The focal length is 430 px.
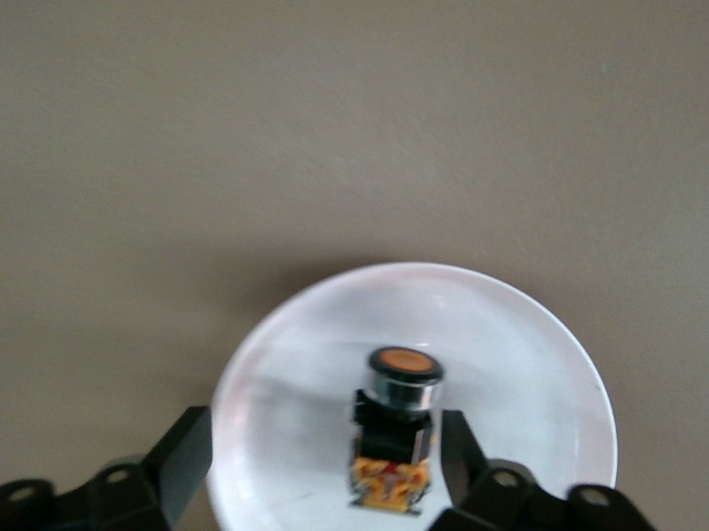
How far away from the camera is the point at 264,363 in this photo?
0.660 ft

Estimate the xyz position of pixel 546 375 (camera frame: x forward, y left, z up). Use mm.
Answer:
(201, -89, -51)

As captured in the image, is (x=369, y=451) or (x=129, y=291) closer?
(x=369, y=451)

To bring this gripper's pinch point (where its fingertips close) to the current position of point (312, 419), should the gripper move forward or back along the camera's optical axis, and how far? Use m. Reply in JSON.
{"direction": "forward", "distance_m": 0.046}

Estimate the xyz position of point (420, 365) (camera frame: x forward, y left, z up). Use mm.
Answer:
(191, -28, -44)

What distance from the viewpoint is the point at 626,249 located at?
0.202m

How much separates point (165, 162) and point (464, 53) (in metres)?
0.148

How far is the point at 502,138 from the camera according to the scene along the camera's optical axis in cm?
19.8

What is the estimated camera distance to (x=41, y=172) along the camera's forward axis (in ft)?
0.672

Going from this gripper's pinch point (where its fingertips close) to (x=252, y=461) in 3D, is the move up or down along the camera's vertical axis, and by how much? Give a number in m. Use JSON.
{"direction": "down", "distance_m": 0.036}

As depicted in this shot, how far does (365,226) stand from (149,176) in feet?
0.348

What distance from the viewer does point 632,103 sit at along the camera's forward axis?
0.637 ft

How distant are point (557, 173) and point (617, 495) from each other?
14.3cm

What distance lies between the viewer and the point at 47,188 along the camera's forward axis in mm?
206

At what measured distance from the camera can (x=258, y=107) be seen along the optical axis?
199 mm

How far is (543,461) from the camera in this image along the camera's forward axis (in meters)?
0.210

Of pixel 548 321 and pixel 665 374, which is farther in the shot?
pixel 665 374

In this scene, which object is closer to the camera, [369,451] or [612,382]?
[369,451]

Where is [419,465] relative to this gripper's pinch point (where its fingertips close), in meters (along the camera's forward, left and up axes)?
(0.026, -0.038, -0.028)

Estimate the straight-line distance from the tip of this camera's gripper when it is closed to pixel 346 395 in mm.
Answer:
44

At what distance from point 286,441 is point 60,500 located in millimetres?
116

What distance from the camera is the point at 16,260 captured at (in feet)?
0.690

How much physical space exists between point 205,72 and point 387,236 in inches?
4.47

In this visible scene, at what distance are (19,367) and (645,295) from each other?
0.314 meters

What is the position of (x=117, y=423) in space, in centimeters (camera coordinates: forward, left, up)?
(22.0, 12.4, -8.1)
